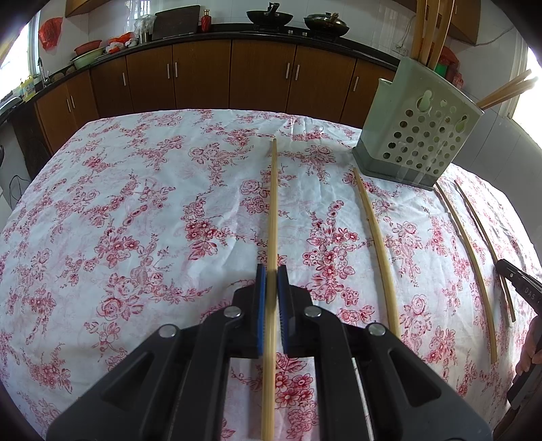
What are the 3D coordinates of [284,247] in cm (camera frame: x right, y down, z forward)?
(1.0, 1.8, 14.4)

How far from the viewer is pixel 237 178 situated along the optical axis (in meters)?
0.18

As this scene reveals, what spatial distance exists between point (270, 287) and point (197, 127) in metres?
0.22

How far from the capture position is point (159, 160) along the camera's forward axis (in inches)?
7.47

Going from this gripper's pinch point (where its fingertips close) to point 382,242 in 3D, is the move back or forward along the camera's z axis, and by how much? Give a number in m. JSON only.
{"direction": "forward", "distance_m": 0.019}

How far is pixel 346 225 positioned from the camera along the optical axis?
163 millimetres

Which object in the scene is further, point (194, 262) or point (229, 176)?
point (229, 176)

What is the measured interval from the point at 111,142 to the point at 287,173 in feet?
0.80

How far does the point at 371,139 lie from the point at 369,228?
0.10 meters

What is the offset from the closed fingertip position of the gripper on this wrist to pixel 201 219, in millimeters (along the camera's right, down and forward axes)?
(-51, -36, 20)

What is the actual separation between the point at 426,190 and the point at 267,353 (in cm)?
27.3

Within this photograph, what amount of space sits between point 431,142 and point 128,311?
313mm

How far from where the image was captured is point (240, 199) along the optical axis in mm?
167

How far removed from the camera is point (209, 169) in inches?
7.38

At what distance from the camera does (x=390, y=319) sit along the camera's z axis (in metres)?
0.11

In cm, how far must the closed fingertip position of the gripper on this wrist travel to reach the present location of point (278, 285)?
2.9

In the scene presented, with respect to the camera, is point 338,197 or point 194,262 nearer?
point 194,262

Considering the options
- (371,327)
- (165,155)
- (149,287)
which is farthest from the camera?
(165,155)

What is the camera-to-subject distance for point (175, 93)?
3.549 feet

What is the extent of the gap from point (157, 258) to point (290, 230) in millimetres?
98

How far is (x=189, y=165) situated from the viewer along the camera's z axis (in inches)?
7.42

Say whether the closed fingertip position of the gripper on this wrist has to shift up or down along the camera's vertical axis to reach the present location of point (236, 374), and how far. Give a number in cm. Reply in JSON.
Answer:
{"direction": "down", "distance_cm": 4.7}

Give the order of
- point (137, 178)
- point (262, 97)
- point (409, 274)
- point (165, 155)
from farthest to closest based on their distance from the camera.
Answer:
point (262, 97)
point (165, 155)
point (137, 178)
point (409, 274)

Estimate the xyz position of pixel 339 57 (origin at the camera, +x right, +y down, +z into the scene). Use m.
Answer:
(0.416, -0.973, 0.898)

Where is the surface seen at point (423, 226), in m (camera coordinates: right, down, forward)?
(0.163, 0.006, 0.176)

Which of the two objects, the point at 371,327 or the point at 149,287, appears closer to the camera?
the point at 371,327

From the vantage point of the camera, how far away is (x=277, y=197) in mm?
173
